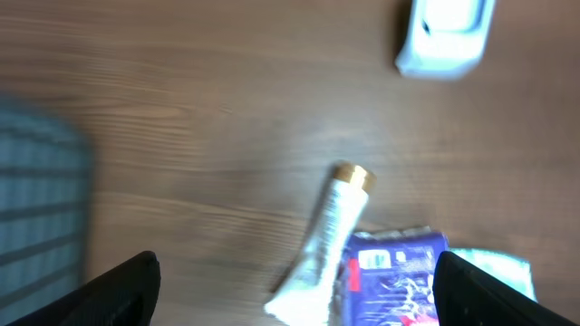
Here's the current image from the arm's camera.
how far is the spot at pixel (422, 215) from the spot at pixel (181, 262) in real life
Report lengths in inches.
roughly 13.1in

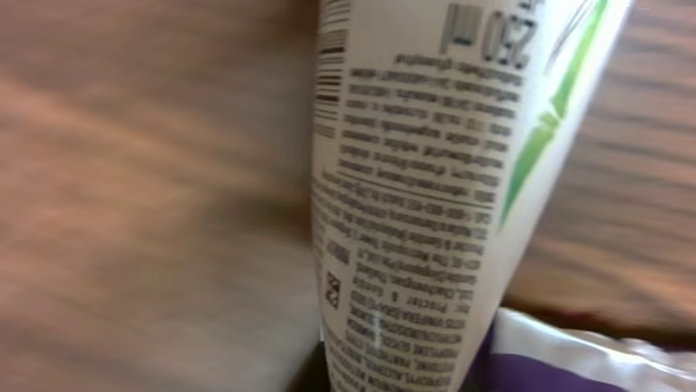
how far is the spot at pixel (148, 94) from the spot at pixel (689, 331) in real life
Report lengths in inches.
roughly 5.9in

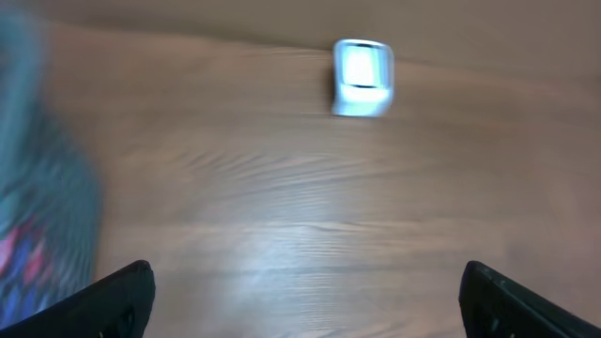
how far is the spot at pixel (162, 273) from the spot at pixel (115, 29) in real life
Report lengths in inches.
roughly 18.3in

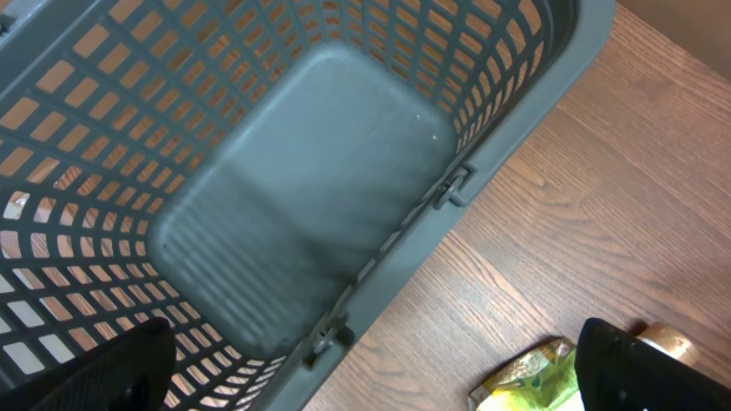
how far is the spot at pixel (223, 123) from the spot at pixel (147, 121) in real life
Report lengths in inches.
roughly 3.5in

